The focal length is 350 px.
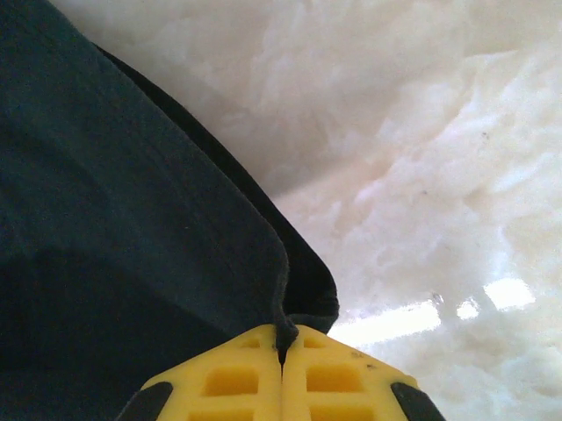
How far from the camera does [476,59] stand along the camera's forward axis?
0.535ft

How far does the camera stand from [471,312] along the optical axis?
189 mm

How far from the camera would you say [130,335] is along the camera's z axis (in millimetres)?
212

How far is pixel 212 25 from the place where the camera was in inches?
7.40

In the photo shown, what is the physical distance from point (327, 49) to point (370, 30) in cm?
2.3

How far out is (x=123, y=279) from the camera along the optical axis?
20.9 centimetres

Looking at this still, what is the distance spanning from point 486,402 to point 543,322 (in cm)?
5.7

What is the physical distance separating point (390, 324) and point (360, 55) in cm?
14.9

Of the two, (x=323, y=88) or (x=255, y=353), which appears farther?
(x=323, y=88)

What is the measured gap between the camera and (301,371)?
0.07 meters

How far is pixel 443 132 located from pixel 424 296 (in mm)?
89

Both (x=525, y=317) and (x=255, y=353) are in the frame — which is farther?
(x=525, y=317)

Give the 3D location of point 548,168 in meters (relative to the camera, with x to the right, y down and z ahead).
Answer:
(0.130, -0.022, 0.166)

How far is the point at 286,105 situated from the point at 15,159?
0.577 feet

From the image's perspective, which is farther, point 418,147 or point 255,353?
point 418,147

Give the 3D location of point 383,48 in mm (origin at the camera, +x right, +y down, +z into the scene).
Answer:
(51, -83, 171)

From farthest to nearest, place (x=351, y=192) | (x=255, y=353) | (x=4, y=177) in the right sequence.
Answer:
(x=4, y=177) > (x=351, y=192) > (x=255, y=353)

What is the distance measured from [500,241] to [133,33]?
0.767 ft

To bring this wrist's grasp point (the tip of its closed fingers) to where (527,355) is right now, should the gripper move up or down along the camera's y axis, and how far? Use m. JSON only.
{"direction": "down", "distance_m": 0.042}

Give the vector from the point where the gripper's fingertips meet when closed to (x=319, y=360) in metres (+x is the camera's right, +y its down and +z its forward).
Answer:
(0.007, -0.005, -0.022)

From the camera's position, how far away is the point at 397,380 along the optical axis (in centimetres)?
6.3

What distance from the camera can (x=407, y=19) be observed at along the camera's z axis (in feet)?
0.55

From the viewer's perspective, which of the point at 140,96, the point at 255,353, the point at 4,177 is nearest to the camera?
the point at 255,353

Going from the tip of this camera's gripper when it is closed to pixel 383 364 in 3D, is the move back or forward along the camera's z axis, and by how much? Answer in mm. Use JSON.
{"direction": "back", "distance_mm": 23}

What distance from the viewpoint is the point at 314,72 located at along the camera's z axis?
0.18m

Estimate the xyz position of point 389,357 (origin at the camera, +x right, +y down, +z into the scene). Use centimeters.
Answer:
(6.5, 8.6, 20.6)

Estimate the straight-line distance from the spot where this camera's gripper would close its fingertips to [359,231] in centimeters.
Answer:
11.2
